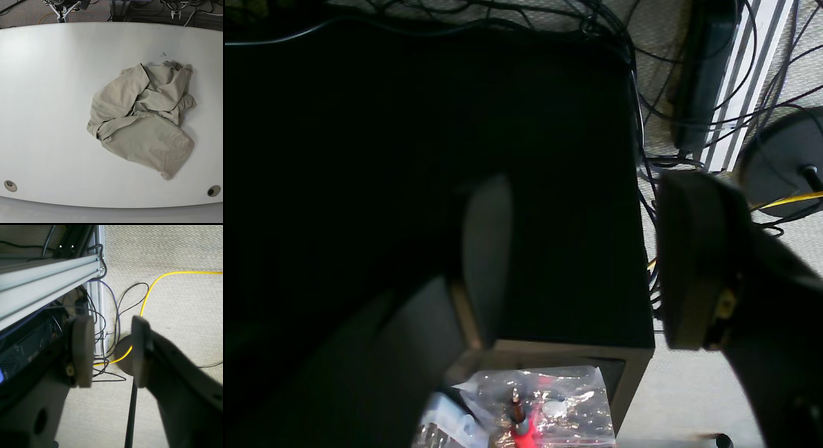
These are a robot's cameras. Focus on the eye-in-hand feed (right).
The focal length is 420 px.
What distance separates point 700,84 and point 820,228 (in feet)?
1.486

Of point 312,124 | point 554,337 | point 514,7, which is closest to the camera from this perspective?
point 554,337

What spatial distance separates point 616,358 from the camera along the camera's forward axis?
0.249m

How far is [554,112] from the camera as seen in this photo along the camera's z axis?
0.424 meters

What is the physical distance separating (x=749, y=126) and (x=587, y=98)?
32.4cm

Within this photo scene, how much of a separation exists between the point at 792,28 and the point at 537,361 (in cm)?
57.2

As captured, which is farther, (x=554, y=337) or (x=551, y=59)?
(x=551, y=59)

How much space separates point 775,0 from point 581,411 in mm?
539

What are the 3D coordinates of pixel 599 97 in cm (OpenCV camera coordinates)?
(8.4, -13.9, 44.8)

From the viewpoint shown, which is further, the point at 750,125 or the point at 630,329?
the point at 750,125

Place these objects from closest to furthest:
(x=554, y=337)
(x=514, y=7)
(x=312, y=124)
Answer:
(x=554, y=337)
(x=312, y=124)
(x=514, y=7)

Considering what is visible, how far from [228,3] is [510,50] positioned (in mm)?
401

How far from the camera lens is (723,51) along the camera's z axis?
0.506 meters

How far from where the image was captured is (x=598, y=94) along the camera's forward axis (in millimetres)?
454

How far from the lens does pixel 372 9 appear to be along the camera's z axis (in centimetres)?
60.1

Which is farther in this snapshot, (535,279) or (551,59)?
(551,59)

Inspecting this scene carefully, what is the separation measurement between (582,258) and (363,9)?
51.2 cm

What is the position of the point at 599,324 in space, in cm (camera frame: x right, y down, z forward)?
(4.8, 6.3, 25.4)

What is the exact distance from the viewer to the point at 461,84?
46.4cm

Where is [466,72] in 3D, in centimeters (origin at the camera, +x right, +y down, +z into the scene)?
(-6.2, -17.0, 48.4)

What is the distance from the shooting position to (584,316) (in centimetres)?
25.8

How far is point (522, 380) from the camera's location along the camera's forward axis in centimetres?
27.7

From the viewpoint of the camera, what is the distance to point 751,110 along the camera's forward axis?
22.84 inches
